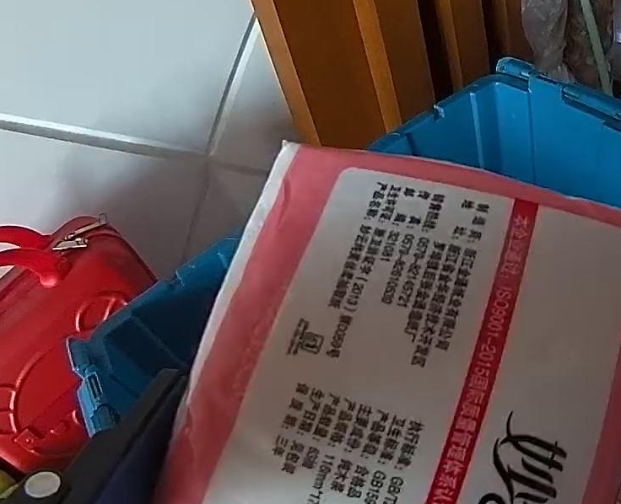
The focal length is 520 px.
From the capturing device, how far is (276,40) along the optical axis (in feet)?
2.138

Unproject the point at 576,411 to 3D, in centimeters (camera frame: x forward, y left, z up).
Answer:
(7.6, -4.4, -2.8)

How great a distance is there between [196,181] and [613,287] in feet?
2.440

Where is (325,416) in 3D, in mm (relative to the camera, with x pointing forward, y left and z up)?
(86, -2, -28)

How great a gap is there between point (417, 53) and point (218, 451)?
73.5cm

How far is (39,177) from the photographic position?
626mm

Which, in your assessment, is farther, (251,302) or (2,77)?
(2,77)

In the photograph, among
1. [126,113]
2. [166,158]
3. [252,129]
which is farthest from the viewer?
[252,129]

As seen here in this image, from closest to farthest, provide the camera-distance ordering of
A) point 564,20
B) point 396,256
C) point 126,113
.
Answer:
point 396,256, point 126,113, point 564,20

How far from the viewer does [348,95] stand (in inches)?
29.05

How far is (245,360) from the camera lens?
0.311ft

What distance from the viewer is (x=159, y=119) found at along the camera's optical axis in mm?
700

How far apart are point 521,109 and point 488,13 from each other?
0.543 m

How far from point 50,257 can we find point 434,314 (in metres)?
0.516

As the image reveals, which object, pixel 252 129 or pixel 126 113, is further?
pixel 252 129

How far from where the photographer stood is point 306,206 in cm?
10.5

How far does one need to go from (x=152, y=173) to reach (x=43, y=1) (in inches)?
11.70

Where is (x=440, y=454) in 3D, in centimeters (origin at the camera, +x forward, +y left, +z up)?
(7.9, -2.0, -3.4)

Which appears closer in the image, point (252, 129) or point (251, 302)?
point (251, 302)

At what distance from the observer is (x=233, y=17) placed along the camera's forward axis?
693mm

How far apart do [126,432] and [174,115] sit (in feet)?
2.235

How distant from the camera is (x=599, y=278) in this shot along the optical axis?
8.3cm

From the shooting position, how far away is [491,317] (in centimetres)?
8.6
